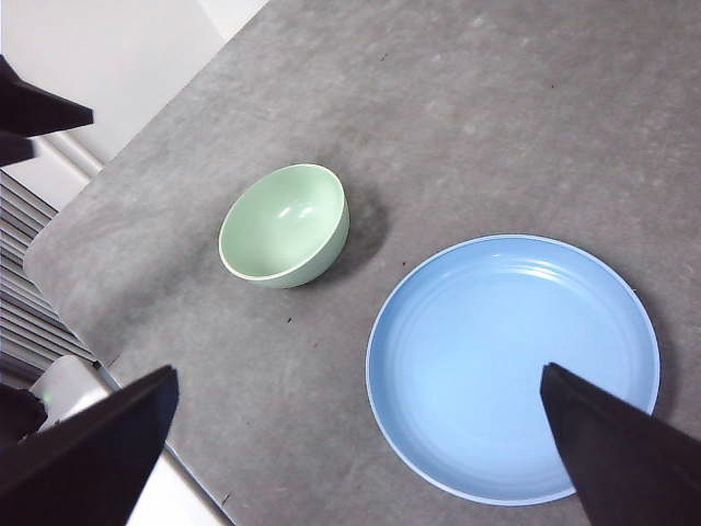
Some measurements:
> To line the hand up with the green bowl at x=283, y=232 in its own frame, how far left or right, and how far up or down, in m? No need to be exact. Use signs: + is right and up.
(-0.08, -0.09)
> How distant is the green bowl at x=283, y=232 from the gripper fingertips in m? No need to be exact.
0.43
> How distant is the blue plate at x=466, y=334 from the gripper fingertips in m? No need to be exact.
0.28
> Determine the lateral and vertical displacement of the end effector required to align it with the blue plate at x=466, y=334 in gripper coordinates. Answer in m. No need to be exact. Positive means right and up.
(0.08, -0.12)
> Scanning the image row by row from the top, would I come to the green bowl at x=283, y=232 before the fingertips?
yes
